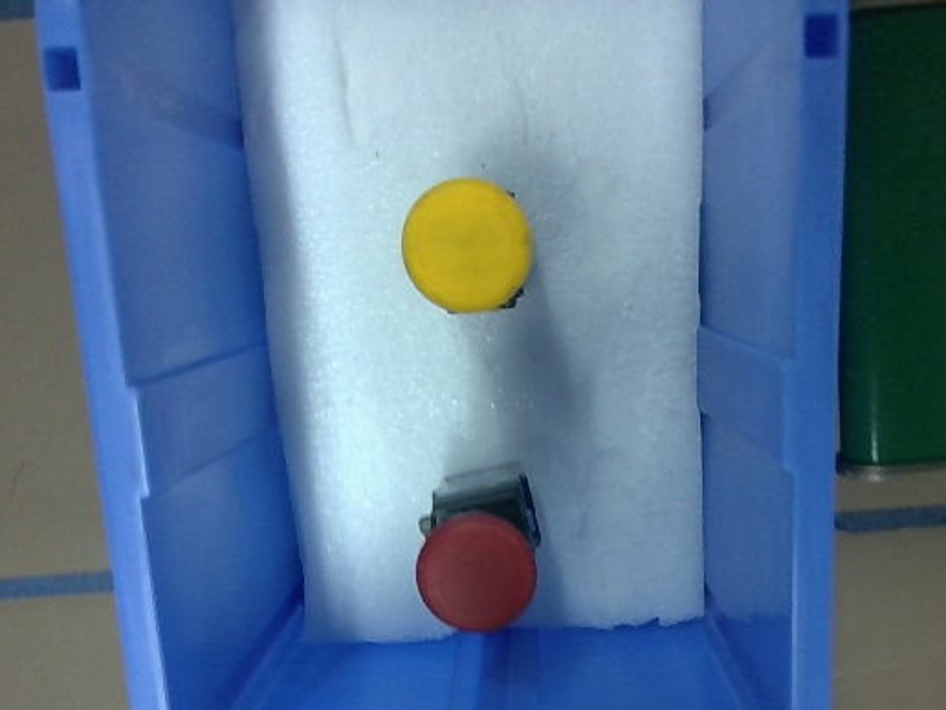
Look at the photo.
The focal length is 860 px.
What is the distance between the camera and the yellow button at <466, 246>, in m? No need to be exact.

0.24 m.

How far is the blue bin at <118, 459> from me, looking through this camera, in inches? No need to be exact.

9 in.

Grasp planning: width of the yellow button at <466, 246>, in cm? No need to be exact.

4 cm.

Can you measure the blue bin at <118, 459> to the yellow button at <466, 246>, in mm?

114 mm.

